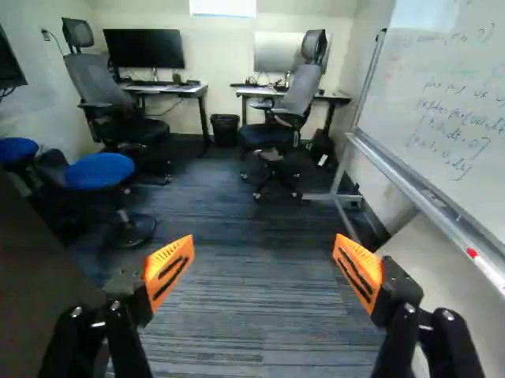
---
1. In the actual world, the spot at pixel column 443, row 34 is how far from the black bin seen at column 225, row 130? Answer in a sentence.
I'd say 213.6 cm.
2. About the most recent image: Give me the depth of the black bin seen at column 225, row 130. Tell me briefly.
244.7 cm from the camera.
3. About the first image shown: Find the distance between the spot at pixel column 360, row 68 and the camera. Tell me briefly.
Around 183.4 cm.
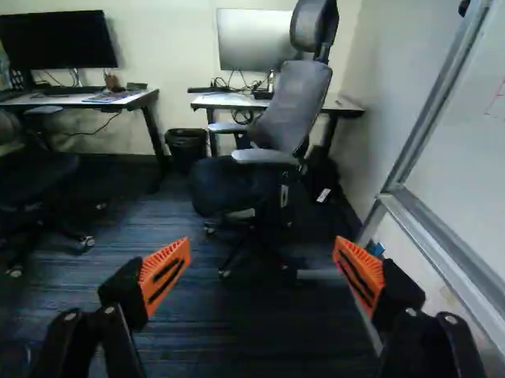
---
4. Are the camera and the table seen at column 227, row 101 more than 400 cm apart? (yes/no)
No
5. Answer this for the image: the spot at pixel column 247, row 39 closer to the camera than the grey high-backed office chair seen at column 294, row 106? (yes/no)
No
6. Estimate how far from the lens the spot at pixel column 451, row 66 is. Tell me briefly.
Estimated at 47.6 cm.
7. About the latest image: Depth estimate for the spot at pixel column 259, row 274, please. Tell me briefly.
Approximately 110.9 cm.
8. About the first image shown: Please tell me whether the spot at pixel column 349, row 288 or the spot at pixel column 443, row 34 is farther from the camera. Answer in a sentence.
The spot at pixel column 349, row 288, it's more distant.
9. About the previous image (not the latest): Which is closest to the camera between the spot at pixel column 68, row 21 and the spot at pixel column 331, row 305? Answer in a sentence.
The spot at pixel column 331, row 305 is closest.
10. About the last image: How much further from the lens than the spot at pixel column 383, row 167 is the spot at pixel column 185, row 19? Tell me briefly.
Roughly 33.5 cm farther from the camera.
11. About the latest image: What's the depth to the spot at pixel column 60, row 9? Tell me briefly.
144.9 cm.
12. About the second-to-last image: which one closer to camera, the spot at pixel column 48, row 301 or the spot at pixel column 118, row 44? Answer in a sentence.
That's the spot at pixel column 48, row 301.
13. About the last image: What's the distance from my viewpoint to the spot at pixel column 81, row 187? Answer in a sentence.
It's roughly 175.7 cm from the lens.
